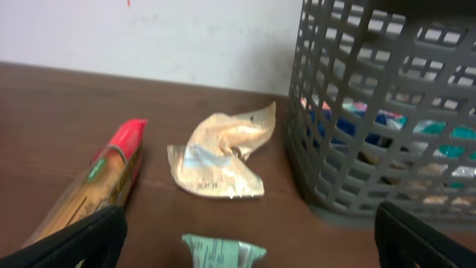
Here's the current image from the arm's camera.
Does the hand have to go higher or lower in its camera image to point at the light green wipes packet seen at <217, 253>? Down.
Relative to where the hand is now, is the light green wipes packet seen at <217, 253> left or right? Left.
For the beige packet seen at <210, 171>, what's the left/right correction for the gripper? Left 1.4 inches.
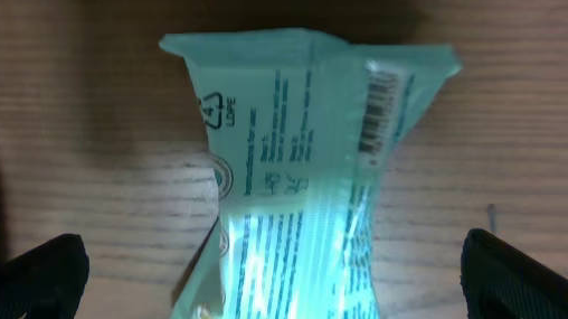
Does the hand have to go higher or lower in its camera image to point at the light green wipes packet seen at <313, 100>? Up.
Relative to where the hand is now, is the light green wipes packet seen at <313, 100> left or right? Right.
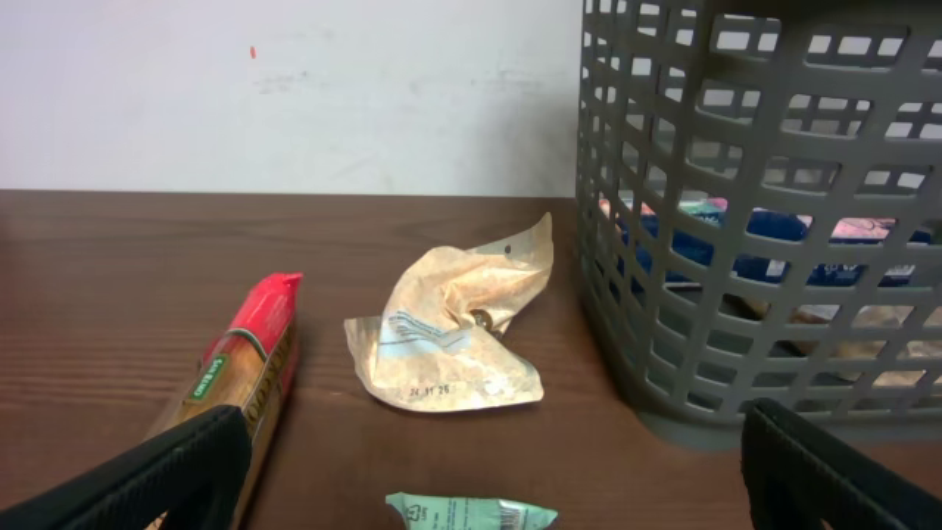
Relative to where the hand is now, is the beige packet seen at <436, 367> left or right? Left.
